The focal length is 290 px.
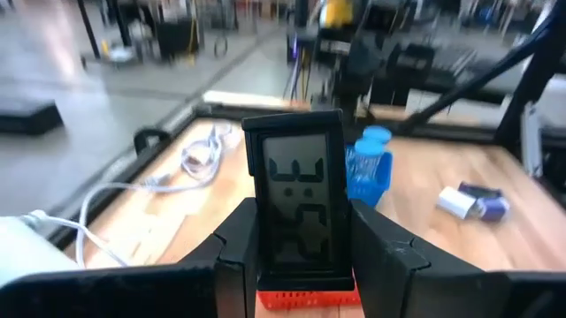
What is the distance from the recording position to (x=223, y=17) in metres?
4.734

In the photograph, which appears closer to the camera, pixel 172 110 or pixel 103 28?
pixel 172 110

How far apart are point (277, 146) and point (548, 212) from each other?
570 mm

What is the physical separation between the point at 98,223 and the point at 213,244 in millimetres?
435

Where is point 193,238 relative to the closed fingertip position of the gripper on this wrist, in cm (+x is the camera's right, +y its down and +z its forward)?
(-13.8, 8.8, 28.7)

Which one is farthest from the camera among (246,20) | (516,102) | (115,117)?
(246,20)

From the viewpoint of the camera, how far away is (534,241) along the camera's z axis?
15.99 inches

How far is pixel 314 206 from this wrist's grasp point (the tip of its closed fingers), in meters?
0.014

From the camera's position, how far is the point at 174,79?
136.93 inches

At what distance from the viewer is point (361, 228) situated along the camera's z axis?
86 mm

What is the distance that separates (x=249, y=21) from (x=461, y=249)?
206.37 inches

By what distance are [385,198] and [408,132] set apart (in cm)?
24.7

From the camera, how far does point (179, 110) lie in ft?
8.933

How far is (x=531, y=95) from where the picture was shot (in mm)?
576

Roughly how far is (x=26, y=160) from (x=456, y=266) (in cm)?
268.5

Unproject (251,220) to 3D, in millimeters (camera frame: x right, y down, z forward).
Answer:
(-10, 17, 85)

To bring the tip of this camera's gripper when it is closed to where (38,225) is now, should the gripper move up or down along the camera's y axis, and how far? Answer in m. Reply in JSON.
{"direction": "down", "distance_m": 0.039}

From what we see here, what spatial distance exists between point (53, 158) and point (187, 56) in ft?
7.946

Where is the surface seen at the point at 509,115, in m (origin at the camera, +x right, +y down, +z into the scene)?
(0.480, -0.099, 0.606)

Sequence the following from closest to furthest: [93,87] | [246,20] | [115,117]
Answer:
[115,117] → [93,87] → [246,20]

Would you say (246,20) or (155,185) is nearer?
(155,185)

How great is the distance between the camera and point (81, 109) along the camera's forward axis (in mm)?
2689

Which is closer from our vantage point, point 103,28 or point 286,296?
point 286,296

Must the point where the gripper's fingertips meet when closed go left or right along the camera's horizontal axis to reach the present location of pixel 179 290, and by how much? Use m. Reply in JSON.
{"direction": "left", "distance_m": 0.023}

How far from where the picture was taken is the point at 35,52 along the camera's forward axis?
411.5cm

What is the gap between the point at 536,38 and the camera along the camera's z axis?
0.526 m

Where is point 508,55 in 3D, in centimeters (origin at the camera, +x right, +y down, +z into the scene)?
(43.5, -20.7, 55.1)
